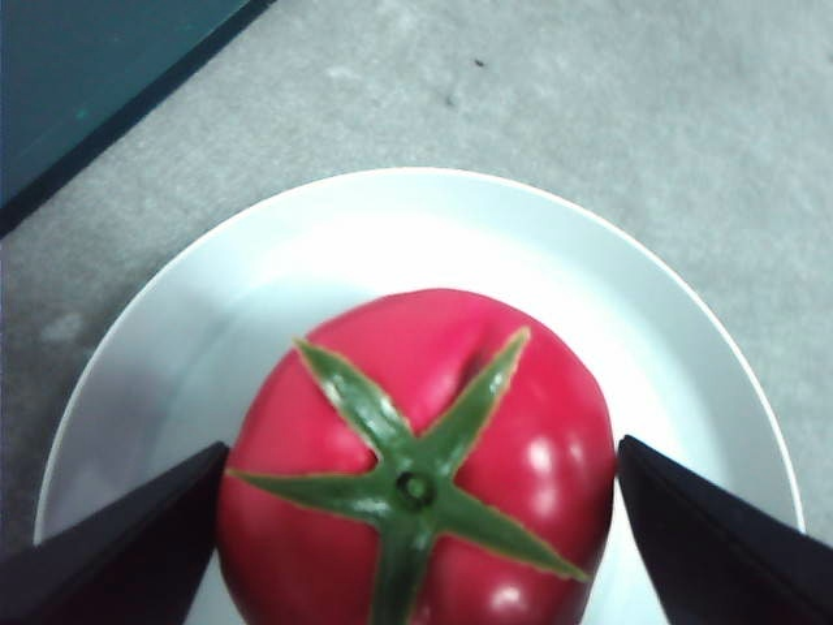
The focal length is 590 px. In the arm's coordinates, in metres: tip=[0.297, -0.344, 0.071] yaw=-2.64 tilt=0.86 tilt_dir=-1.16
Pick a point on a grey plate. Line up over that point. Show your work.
Grey plate: at (169, 383)
Going straight down, the gripper lands at: (431, 455)
Error right in the image: about -0.066 m
Error up in the image: about 0.026 m
Image right, in the arm's axes = (cos(yaw), sin(yaw)) = (cos(-2.64), sin(-2.64)) = (-0.877, -0.481)
Image up, in the arm's axes = (-sin(yaw), cos(yaw)) = (0.481, -0.877)
Move = error right * image right + error up * image up = -0.066 * (-0.877, -0.481) + 0.026 * (0.481, -0.877) = (0.070, 0.009) m
Target = tip + move = (0.297, -0.344) + (0.070, 0.009) = (0.367, -0.335) m
Distance to move = sqrt(0.070^2 + 0.009^2) = 0.071 m
Lined up already (within 0.02 m)? 0.071 >= 0.02, so no
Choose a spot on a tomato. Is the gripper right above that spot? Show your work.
Tomato: at (447, 501)
Going straight down, the gripper lands at: (431, 455)
Error right in the image: about 0.000 m
Error up in the image: about -0.015 m
Image right, in the arm's axes = (cos(yaw), sin(yaw)) = (cos(-2.64), sin(-2.64)) = (-0.877, -0.481)
Image up, in the arm's axes = (-sin(yaw), cos(yaw)) = (0.481, -0.877)
Move = error right * image right + error up * image up = 0.000 * (-0.877, -0.481) + (-0.015) * (0.481, -0.877) = (-0.007, 0.013) m
Target = tip + move = (0.297, -0.344) + (-0.007, 0.013) = (0.290, -0.331) m
Distance to move = sqrt((-0.007)^2 + 0.013^2) = 0.015 m
Lined up (within 0.02 m)? 0.015 < 0.02, so yes
